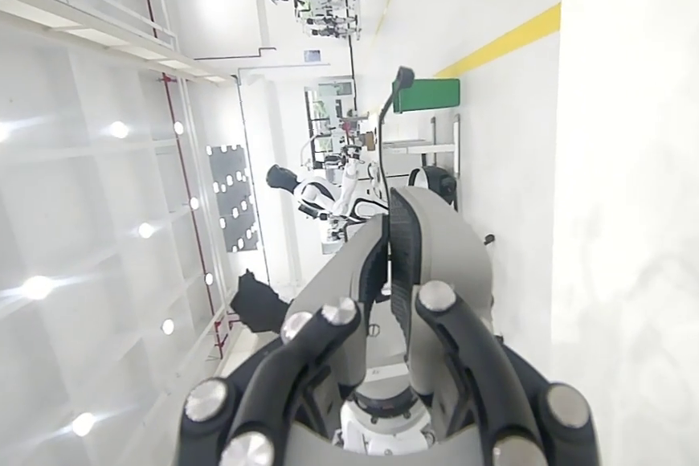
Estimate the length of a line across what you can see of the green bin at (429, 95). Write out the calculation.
Real size ≈ 45.2 cm
Edges: (396, 97), (459, 91)
Apparent size = √((459 − 396)² + (97 − 91)²) = 63 px
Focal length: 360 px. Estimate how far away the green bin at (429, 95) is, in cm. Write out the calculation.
Distance from the camera = focal length × real size ÷ apparent size = 360 × 45.2 ÷ 63 = 258.3 cm
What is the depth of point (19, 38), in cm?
416.2
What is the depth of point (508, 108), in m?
1.90
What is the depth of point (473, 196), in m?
2.50
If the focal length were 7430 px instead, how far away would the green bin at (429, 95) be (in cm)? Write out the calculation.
Distance from the camera = focal length × real size ÷ apparent size = 7430 × 45.2 ÷ 63 = 5330.7 cm
